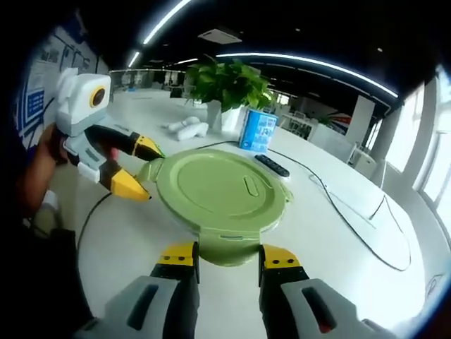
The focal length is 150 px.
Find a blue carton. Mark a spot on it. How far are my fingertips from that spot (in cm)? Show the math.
Where the fingertips would meet: pixel (244, 234), depth: about 12.8 cm
Blue carton: pixel (258, 131), depth: about 46.4 cm
Ahead = object depth - fingertip depth = 46.4 - 12.8 = 33.6 cm
Right of the fingertips: about 7.2 cm
Down from the fingertips: about -19.4 cm
Total distance = sqrt(ahead^2 + right^2 + down^2) = sqrt(33.6^2 + 7.2^2 + (-19.4)^2) = 39.5 cm
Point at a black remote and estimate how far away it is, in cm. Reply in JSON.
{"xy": [271, 164], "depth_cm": 40.9}
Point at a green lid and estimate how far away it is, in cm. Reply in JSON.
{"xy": [222, 187], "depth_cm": 17.7}
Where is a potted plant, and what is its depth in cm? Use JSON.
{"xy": [229, 85], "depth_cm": 47.4}
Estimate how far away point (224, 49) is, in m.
3.705
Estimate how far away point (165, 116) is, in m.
0.676
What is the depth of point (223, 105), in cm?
51.3
